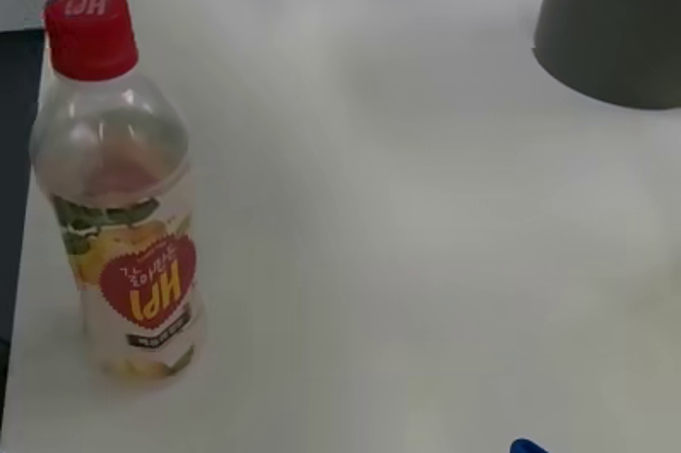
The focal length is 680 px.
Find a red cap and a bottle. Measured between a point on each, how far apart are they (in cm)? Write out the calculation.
Red cap: pixel (82, 33), depth ≈ 23.2 cm
Bottle: pixel (115, 170), depth ≈ 26.3 cm
Difference in the image plane ≈ 4.3 cm
Depth difference = 26.3 - 23.2 = 3.1 cm
Total distance = √(difference in the image plane² + depth difference²) = √(4.3² + 3.1²) = 5.3 cm
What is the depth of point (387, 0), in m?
0.681
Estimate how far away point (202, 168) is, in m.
0.498
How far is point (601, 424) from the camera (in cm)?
36.9
